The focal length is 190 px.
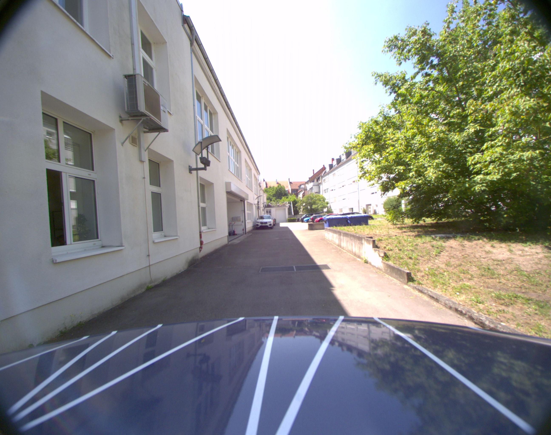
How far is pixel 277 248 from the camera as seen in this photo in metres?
9.84

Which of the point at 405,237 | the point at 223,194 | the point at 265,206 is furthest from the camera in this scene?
the point at 265,206

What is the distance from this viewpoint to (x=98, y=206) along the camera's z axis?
3.66 m

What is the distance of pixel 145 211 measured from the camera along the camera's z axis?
447 cm

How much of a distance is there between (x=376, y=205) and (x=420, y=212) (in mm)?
28755

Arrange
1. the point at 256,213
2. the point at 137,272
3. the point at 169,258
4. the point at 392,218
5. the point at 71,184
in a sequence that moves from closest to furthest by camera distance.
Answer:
the point at 71,184
the point at 137,272
the point at 169,258
the point at 392,218
the point at 256,213

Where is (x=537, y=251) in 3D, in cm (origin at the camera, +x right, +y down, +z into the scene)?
(542, 67, 402)

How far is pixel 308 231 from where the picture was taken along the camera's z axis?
1762 centimetres

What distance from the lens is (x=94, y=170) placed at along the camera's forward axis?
3625 millimetres

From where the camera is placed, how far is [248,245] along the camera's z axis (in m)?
11.7

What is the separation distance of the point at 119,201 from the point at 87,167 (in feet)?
2.58

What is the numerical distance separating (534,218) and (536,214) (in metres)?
0.47

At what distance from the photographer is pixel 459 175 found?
687 centimetres

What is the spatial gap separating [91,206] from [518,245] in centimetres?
906

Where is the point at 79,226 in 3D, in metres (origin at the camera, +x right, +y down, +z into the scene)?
(-3.72, 0.12, 3.65)

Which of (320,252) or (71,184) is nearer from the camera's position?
(71,184)

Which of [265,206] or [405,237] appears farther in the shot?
[265,206]

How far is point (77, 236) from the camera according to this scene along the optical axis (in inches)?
143

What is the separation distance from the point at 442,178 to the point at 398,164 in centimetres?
138

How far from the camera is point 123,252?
12.5ft

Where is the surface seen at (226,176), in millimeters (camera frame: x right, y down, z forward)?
(-3129, -2722, 12113)

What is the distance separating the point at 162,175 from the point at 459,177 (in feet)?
30.9

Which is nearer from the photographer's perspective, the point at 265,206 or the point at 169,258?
the point at 169,258
